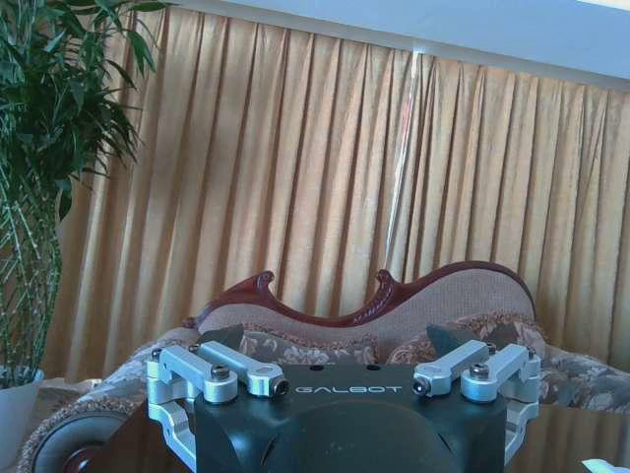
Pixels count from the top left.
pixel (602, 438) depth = 0.58 meters
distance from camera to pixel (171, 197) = 2.32 meters
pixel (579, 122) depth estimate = 2.60 meters
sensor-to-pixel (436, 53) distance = 2.46 meters
